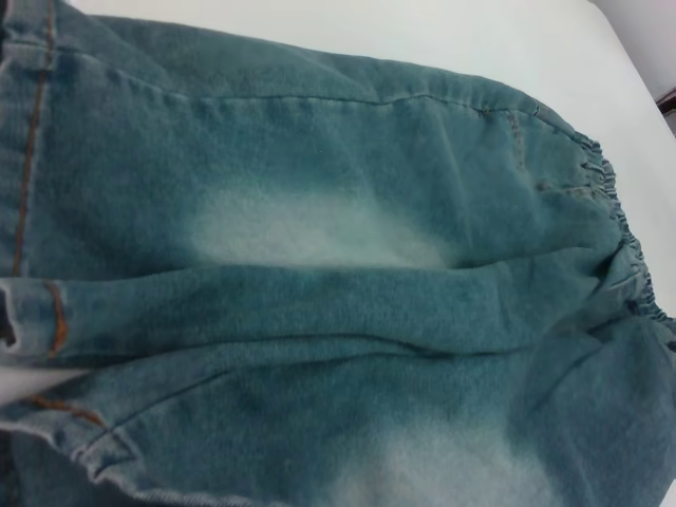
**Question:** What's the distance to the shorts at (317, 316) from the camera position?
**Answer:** approximately 267 mm

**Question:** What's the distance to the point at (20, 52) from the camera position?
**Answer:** approximately 247 mm

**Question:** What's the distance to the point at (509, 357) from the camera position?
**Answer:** approximately 340 mm

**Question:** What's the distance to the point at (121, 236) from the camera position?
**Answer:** approximately 252 mm

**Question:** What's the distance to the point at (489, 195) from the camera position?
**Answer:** approximately 423 mm

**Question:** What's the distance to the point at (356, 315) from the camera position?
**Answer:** approximately 275 mm

